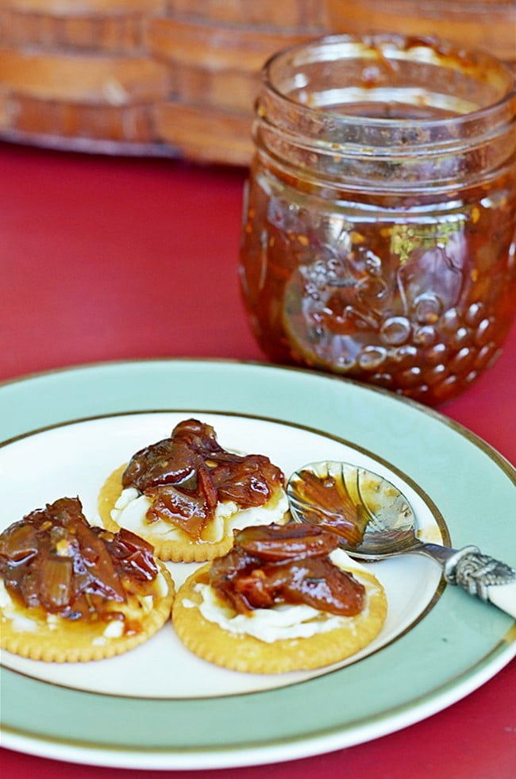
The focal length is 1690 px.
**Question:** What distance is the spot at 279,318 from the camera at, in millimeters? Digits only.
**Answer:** 487

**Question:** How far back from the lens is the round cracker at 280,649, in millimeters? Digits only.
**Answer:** 380

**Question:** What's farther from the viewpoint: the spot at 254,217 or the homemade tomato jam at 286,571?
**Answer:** spot at 254,217

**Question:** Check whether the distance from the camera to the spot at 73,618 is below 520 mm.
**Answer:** yes

